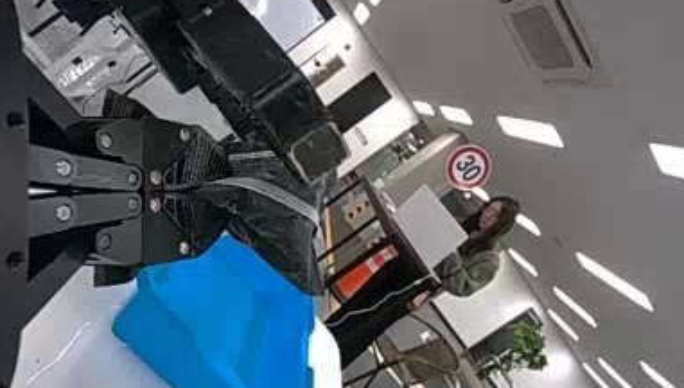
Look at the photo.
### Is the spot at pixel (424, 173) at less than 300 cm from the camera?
no

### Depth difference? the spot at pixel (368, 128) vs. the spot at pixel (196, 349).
around 645.8 cm

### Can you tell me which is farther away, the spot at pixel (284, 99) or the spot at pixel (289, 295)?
the spot at pixel (289, 295)

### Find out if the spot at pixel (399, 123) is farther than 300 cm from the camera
yes

